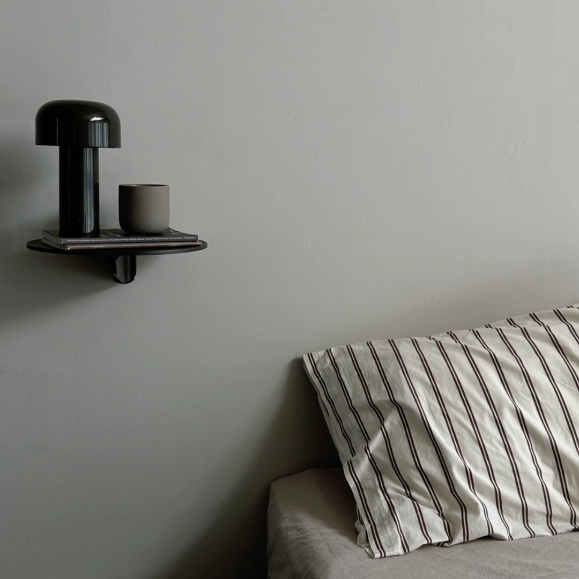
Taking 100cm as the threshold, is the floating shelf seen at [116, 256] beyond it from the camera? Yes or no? Yes.
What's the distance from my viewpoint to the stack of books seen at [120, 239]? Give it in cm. Roughly 146.8cm.
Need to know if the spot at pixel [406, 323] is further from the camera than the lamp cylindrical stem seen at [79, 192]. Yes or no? Yes.
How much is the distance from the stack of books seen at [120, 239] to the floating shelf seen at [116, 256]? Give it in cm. Roughly 5.6cm.
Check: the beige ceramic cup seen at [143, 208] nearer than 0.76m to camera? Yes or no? No.
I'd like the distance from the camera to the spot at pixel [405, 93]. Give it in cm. Roughly 169.9cm.
